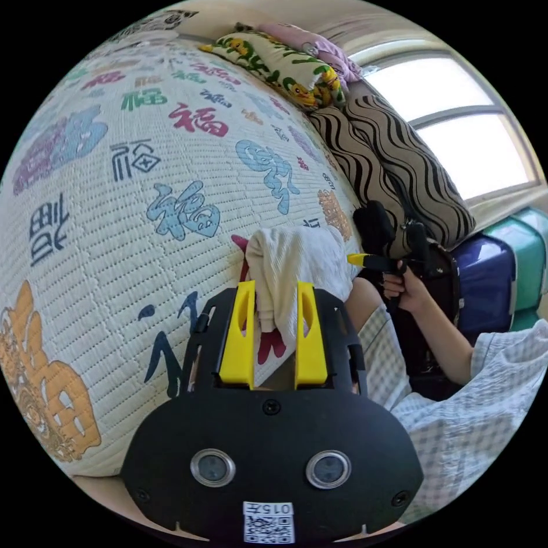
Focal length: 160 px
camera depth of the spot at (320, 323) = 8 cm
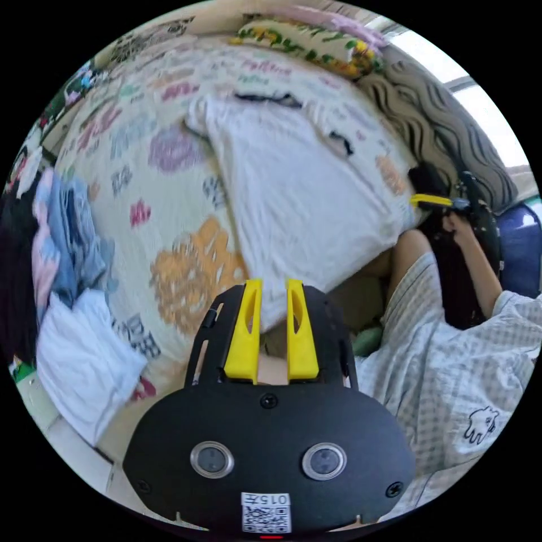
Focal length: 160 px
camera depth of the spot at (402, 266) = 36 cm
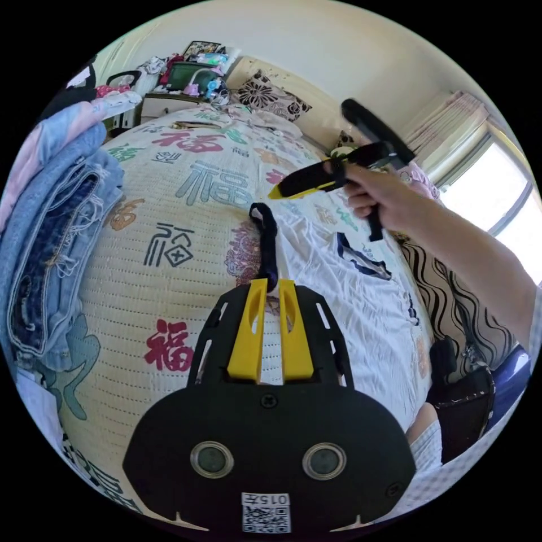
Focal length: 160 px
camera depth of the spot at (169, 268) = 14 cm
